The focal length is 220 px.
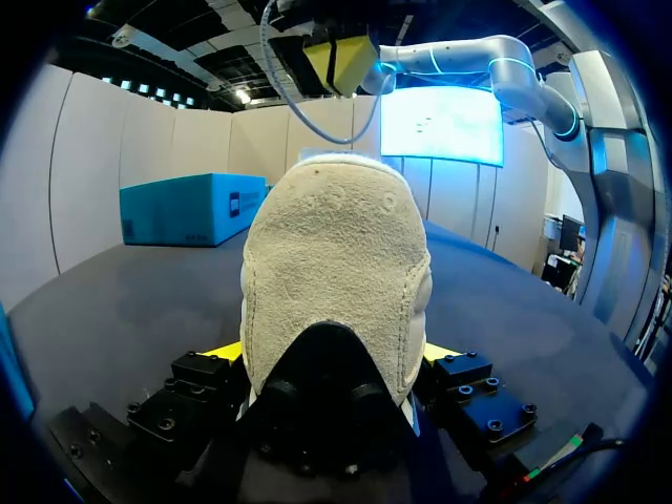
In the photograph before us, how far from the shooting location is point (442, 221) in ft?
6.78

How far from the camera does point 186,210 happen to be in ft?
1.16

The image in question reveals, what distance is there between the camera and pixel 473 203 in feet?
6.28

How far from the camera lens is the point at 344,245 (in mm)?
66

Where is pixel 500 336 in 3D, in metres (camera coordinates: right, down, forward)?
(0.160, 0.076, 0.159)

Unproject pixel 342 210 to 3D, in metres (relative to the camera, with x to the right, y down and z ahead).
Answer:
(0.003, -0.014, 0.065)

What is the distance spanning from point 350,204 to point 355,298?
28mm

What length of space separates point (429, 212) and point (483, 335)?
2.14 metres

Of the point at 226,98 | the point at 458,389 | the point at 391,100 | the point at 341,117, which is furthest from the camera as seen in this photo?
the point at 226,98

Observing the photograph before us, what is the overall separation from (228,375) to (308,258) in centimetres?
5.8

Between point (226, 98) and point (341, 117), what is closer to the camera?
point (341, 117)

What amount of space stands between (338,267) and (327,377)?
32mm

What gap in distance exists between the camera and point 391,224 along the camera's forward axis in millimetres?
66

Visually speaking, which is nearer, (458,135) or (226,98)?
(458,135)

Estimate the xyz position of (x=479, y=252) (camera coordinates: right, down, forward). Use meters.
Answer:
(0.346, -0.011, 0.447)

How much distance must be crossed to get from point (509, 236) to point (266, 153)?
9.662 feet

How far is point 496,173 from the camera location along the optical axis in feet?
5.90

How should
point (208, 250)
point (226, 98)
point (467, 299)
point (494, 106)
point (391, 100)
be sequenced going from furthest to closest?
point (226, 98) → point (391, 100) → point (494, 106) → point (208, 250) → point (467, 299)

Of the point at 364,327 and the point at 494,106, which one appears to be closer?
the point at 364,327

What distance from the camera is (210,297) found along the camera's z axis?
211 millimetres

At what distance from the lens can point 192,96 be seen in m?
3.10

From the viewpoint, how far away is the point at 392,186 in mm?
67

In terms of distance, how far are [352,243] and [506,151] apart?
2725 millimetres
